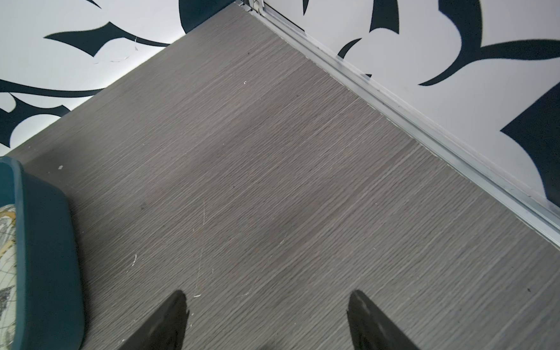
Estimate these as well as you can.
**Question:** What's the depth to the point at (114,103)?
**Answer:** about 0.362 m

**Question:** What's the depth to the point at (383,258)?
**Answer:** about 0.203 m

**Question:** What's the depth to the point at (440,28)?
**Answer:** about 0.229 m

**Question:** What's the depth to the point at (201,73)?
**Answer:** about 0.357 m

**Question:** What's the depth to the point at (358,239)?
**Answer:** about 0.213 m

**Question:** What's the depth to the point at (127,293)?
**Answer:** about 0.223 m

